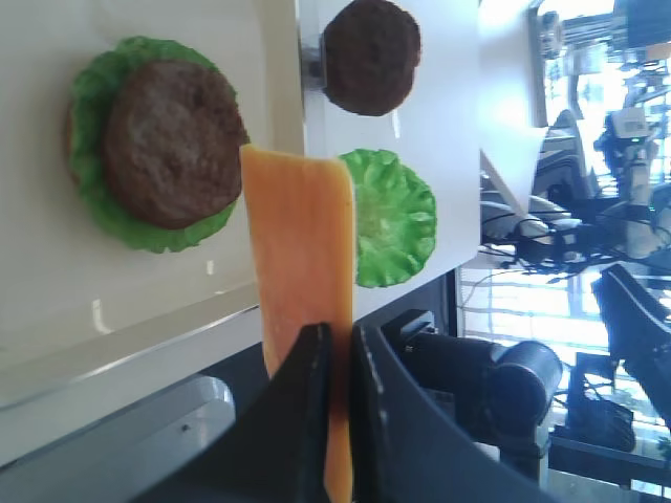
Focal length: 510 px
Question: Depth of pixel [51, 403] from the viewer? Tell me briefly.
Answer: Looks like 268 millimeters.

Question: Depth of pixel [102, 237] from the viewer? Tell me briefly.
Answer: Looks like 286 millimeters.

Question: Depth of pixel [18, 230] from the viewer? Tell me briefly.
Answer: Looks like 252 millimeters.

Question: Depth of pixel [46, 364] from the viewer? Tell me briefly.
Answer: Looks like 256 millimeters.

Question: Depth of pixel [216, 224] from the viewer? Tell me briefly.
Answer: Looks like 319 millimeters.

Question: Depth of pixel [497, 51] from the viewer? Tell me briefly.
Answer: Looks like 1052 millimeters.

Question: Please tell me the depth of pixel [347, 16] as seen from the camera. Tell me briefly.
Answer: The camera is 409 millimeters from pixel [347, 16].

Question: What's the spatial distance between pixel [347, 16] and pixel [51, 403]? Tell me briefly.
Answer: Around 334 millimeters, point to point.

